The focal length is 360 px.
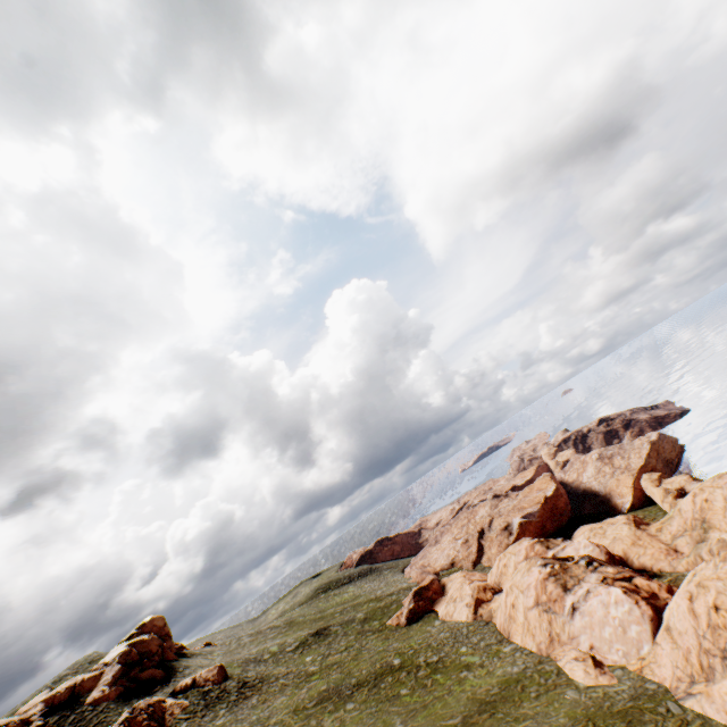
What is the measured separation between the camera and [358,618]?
2249 inches

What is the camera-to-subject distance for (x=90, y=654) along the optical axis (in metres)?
48.1

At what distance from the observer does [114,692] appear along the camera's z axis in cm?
4125

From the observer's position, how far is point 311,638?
52531mm

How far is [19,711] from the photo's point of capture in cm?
4062

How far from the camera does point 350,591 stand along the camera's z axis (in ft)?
252

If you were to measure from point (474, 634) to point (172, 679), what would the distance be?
123 feet

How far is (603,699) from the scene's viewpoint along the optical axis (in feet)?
75.6

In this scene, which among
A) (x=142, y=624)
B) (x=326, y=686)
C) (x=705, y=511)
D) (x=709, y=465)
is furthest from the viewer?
(x=709, y=465)

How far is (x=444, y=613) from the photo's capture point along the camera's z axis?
48812 mm

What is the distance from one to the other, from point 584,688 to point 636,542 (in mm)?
28632

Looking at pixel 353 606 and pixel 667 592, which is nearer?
pixel 667 592

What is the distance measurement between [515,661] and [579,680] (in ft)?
21.1

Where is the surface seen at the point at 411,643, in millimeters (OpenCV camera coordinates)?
(5487, 31824, 41312)

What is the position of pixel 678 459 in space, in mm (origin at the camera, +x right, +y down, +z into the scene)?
(66611, 20283, 76812)

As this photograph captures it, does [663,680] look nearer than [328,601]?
Yes

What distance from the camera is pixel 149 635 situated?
49.3m

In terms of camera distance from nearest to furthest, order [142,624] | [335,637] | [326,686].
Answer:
[326,686] → [335,637] → [142,624]

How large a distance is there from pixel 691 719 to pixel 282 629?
59671 millimetres

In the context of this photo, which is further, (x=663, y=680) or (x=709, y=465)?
(x=709, y=465)

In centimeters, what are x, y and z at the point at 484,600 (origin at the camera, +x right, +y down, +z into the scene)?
(1519, 2975, 4566)

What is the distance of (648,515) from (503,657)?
46.8 meters

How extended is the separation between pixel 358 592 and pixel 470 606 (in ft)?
121
